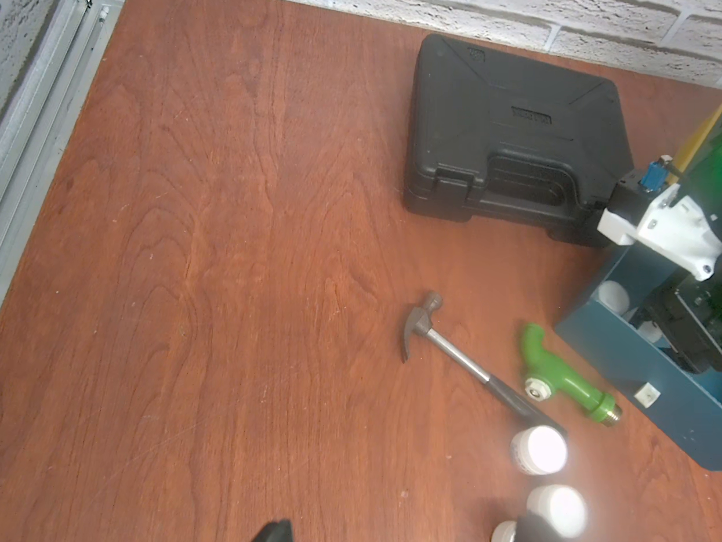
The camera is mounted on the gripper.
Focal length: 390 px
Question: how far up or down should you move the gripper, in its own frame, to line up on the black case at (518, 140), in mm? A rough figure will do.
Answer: 53 millimeters up

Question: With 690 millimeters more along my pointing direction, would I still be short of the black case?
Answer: Nope

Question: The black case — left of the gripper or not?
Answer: Nope

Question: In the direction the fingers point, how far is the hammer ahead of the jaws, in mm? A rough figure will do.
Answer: About 238 millimeters

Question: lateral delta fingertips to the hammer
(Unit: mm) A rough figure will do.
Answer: 9 millimeters right

